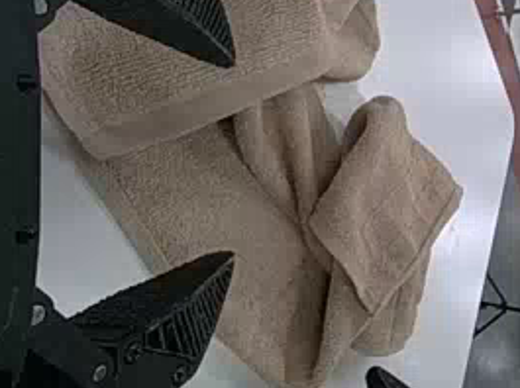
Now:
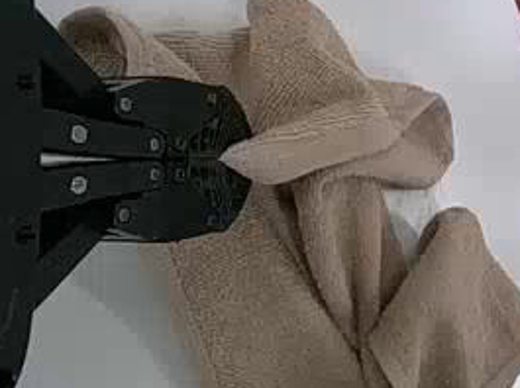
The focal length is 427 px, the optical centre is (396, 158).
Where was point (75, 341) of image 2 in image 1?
out of view
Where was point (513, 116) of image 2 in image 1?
out of view
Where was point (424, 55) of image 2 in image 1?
out of view
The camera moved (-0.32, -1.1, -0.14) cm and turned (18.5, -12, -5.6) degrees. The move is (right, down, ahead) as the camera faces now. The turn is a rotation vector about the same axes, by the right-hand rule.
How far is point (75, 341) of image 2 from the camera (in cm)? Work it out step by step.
In image 1: out of view, so can't triangulate
Depth by eye ≈ 17.5 cm
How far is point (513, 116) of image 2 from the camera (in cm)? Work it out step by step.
In image 1: out of view, so can't triangulate
Depth by eye ≈ 49.2 cm
